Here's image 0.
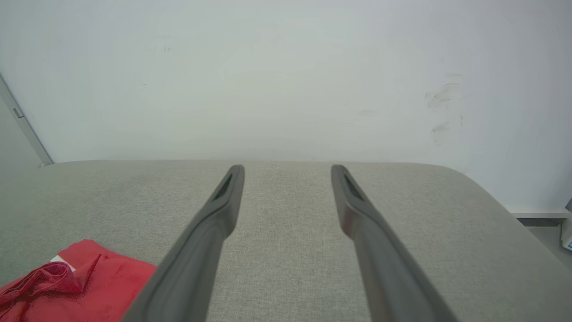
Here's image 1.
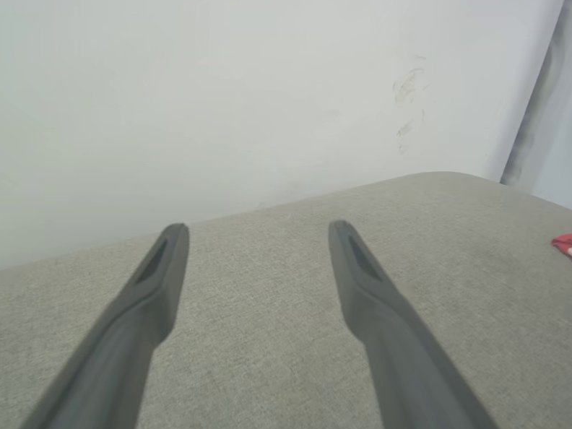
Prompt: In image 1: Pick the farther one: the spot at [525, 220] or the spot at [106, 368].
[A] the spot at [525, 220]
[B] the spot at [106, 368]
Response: A

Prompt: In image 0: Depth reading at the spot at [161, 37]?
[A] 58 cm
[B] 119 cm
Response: A

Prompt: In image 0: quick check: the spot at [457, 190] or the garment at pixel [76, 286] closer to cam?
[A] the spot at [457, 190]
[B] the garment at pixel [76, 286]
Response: B

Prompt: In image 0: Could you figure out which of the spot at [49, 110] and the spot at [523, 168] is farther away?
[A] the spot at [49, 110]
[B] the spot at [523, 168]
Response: A

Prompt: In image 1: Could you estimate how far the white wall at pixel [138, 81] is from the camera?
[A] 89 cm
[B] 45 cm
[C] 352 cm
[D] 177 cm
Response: B

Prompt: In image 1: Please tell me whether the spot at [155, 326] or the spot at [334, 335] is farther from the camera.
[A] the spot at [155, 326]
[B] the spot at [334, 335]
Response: B

